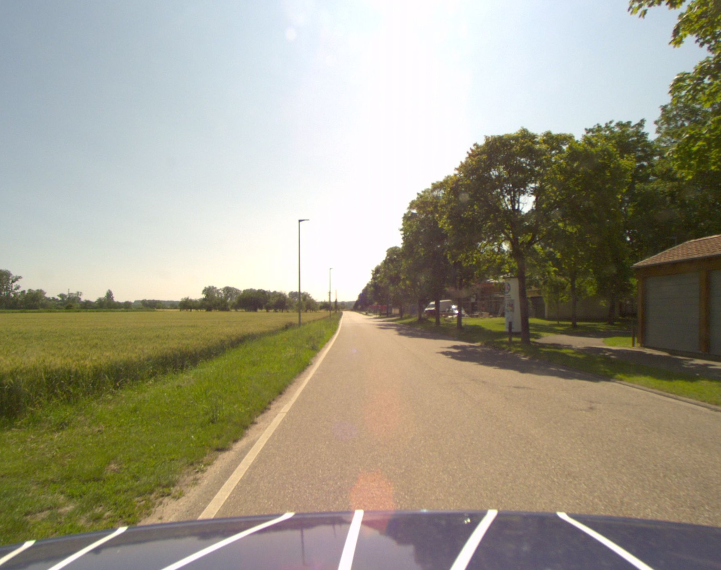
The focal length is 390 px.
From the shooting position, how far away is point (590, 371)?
33.7 ft

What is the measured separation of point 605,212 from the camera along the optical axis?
1544 centimetres

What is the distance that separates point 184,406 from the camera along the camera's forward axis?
6250mm

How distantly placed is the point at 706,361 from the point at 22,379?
54.9ft

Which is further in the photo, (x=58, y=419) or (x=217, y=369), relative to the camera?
(x=217, y=369)

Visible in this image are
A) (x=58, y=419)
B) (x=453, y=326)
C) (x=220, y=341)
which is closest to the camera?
(x=58, y=419)

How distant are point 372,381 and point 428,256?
70.1 ft

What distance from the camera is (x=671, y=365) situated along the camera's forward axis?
452 inches

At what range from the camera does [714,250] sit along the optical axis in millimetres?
13091

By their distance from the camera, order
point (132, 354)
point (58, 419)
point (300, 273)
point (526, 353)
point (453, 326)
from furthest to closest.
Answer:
point (453, 326) → point (300, 273) → point (526, 353) → point (132, 354) → point (58, 419)

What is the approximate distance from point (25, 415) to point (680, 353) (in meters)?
17.5

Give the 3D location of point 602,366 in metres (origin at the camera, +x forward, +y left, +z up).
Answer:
(11.38, -7.04, -2.38)

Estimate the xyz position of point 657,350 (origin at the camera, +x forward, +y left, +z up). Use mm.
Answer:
(14338, -10876, -2409)

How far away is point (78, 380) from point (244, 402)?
8.68ft

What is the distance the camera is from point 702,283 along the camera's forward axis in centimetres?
1245

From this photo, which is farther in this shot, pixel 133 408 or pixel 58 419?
pixel 133 408

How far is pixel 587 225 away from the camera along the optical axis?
1395 cm

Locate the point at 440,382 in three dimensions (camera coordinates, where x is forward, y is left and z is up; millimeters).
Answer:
(8567, -1761, -2171)

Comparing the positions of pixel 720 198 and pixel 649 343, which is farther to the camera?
pixel 720 198

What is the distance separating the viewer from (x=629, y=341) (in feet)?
60.2

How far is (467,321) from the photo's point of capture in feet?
134

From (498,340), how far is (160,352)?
15.7 m

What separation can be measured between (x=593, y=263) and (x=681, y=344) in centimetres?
403
